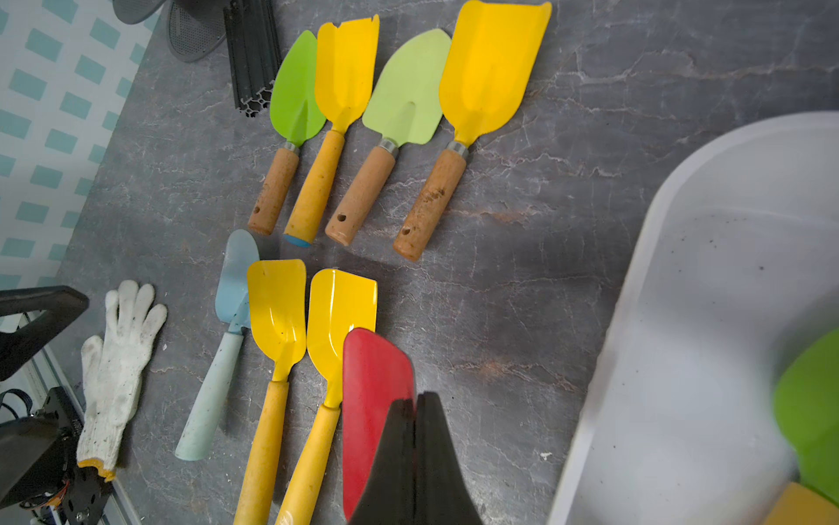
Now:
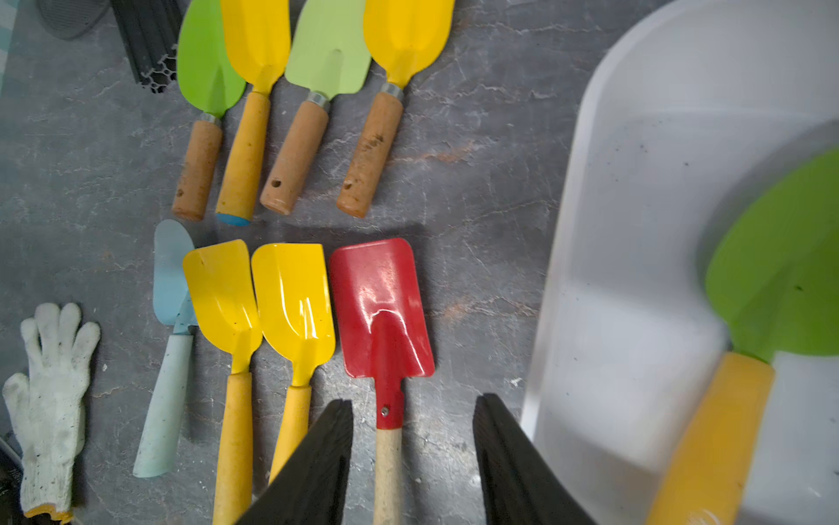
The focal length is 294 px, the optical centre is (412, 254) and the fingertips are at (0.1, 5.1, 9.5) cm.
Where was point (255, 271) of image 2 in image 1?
[312, 291]
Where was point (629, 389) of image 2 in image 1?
[671, 494]
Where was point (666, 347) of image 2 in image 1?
[718, 460]
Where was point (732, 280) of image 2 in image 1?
[806, 403]
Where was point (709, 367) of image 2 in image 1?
[769, 493]
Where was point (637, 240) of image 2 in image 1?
[697, 337]
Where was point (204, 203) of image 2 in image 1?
[275, 220]
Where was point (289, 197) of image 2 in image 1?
[351, 231]
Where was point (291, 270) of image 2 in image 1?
[343, 297]
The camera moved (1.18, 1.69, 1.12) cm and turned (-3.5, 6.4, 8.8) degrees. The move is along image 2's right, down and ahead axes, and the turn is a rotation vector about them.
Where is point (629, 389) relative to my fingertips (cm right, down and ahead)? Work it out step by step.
Match in image 1: (671, 494)
Lens distortion: small, but non-square pixels can throw off triangulation
Estimated depth ≈ 16.4 cm
Right of the camera ≈ 12.1 cm
Down from the camera ≈ 7.0 cm
Offset = (right, down, depth) - fingertips = (12.1, 7.0, 16.4) - (0.1, 5.1, 9.5) = (12.0, 1.9, 6.9) cm
Between the fingers? no
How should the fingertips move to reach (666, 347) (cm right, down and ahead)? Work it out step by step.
Match in image 1: (718, 460)
Lens distortion: small, but non-square pixels can throw off triangulation
Estimated depth ≈ 16.0 cm
Right of the camera ≈ 13.8 cm
Down from the camera ≈ 4.7 cm
Offset = (right, down, depth) - fingertips = (13.8, 4.7, 16.0) - (0.1, 5.1, 9.5) = (13.7, -0.4, 6.5) cm
Between the fingers? no
